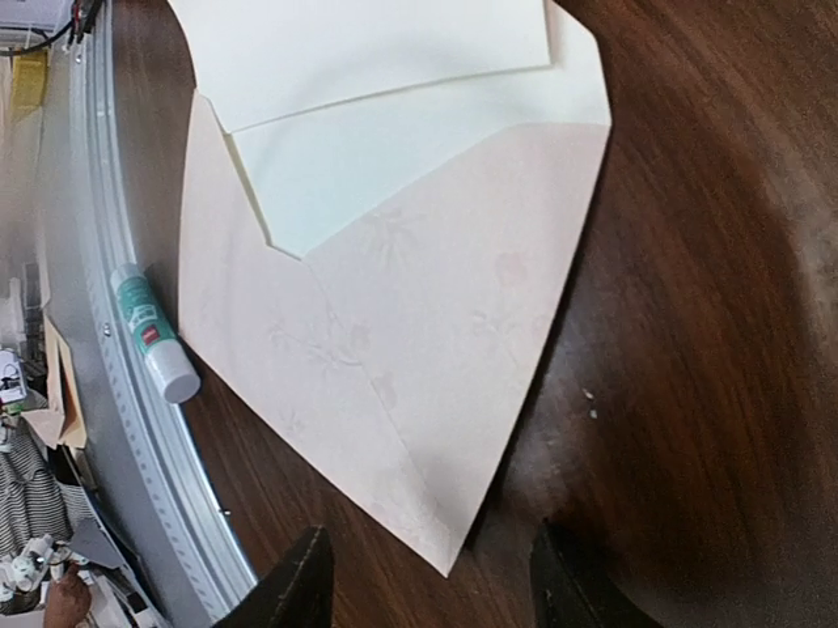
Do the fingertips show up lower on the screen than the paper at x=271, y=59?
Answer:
Yes.
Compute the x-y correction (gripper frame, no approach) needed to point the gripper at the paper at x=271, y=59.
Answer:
Aligning the claw with the paper at x=271, y=59 in the tool frame takes 50 millimetres to the left and 112 millimetres up.
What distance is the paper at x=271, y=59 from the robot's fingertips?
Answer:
Distance is 146 millimetres.
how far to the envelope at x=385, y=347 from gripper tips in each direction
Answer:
12 millimetres to the left, 34 millimetres up and 36 millimetres forward in the gripper frame.
